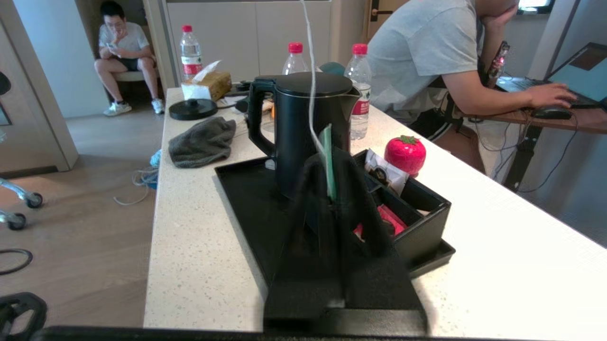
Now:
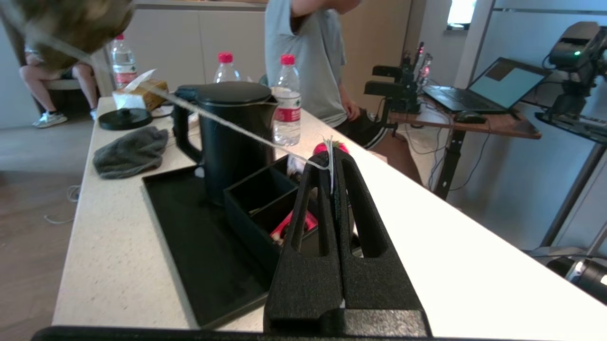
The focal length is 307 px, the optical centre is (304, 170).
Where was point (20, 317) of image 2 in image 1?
[96, 287]
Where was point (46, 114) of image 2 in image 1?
[115, 104]
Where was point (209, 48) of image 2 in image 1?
[264, 39]
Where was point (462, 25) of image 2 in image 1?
[535, 9]
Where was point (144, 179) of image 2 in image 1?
[216, 169]
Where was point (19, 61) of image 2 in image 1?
[94, 55]
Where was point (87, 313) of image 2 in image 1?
[175, 300]
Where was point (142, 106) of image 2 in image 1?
[208, 97]
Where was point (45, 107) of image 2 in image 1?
[114, 97]
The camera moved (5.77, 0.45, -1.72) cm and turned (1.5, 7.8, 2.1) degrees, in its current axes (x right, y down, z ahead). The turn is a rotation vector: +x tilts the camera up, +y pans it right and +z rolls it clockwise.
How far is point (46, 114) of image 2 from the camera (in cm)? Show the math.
Same point in image 1: (115, 104)
Lens distortion: small
With the camera's turn undone = (115, 104) rotated by (-1.5, -7.8, -2.1) degrees = (50, 115)
Parallax in x = 50 - 46 = 4 px, too small to triangulate
Depth by eye ≈ 304.8 cm
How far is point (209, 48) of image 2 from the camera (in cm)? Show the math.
Same point in image 1: (264, 39)
Lens distortion: small
With the camera's turn undone = (264, 39) rotated by (-1.5, -7.8, -2.1) degrees = (216, 47)
Parallax in x = 216 - 209 = 7 px, too small to triangulate
Depth by eye ≈ 209.5 cm
